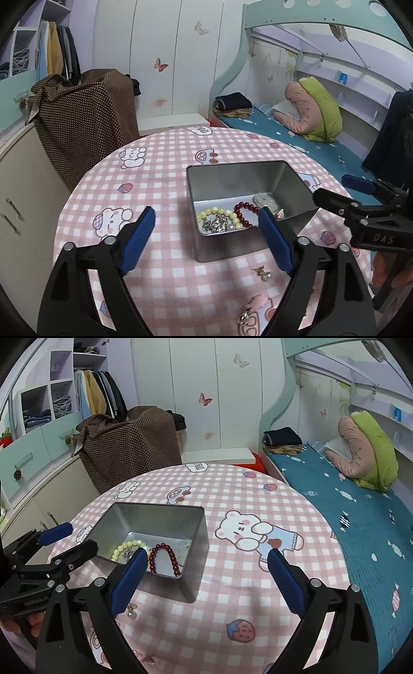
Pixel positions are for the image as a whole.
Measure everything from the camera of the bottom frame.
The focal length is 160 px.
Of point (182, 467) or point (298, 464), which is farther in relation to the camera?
point (298, 464)

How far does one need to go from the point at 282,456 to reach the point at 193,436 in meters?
0.820

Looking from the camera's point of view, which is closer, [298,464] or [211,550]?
[211,550]

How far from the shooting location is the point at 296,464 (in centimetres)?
101.8

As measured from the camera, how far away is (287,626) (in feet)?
0.389

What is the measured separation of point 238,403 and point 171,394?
60.3cm

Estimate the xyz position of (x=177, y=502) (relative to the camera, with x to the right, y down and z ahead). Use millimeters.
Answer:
(-58, -7, 314)

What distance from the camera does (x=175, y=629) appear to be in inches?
5.25

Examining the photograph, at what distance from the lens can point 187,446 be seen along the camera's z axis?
1.479m

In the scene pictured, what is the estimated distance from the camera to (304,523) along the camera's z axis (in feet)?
0.759

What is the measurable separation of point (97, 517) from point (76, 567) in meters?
0.249

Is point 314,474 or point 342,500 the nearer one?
point 342,500

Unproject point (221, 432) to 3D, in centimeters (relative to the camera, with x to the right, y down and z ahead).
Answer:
(13.5, -68.5, 138.1)

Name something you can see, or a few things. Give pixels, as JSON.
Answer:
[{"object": "teal bed", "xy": [361, 506]}]

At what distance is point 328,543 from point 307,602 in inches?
7.74

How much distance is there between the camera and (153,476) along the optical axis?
0.424 metres

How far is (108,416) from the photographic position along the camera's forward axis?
89.1cm

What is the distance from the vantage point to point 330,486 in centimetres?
78.6
